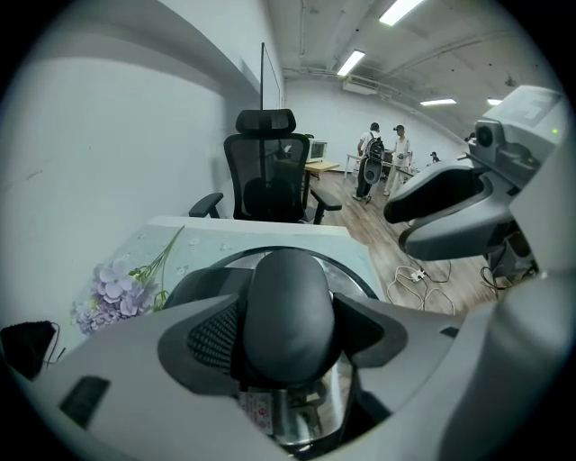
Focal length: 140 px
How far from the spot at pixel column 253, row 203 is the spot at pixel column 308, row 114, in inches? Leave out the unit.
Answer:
172.3
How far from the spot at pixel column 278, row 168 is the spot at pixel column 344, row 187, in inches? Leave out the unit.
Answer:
113.7
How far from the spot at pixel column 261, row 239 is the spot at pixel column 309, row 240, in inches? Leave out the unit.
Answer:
4.0
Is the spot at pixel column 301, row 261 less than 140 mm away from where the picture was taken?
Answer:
Yes
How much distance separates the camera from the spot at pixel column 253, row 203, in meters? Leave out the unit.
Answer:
0.859
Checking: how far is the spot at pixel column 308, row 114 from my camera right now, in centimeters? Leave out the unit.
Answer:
346.8
